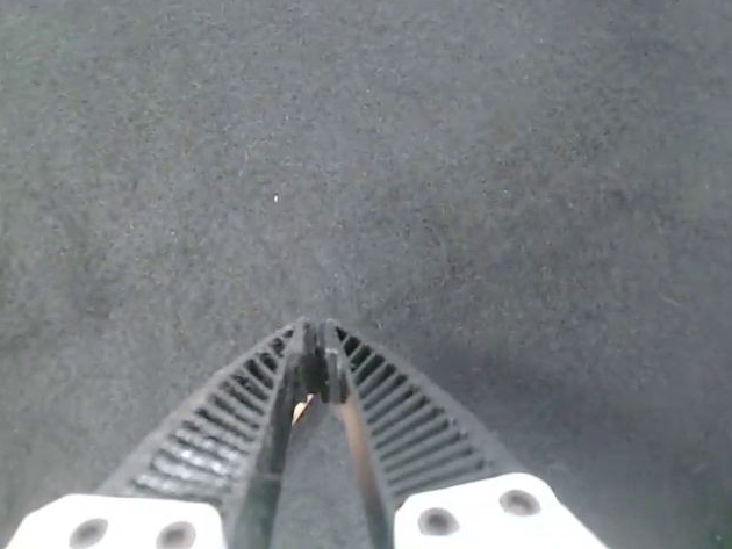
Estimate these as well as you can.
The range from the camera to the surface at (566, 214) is 146 millimeters.
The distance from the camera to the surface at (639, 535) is 133 millimeters.
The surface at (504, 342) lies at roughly 144 millimeters from the camera.
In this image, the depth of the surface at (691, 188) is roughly 142 millimeters.
